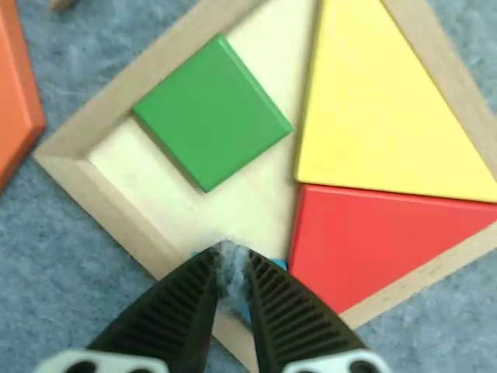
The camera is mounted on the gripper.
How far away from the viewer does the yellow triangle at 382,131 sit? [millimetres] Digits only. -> 107
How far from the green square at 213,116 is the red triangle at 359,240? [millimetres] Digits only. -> 64
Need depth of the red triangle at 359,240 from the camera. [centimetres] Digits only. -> 12.0
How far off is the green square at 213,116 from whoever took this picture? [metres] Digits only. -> 0.106
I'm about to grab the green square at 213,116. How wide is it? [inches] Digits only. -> 1.4
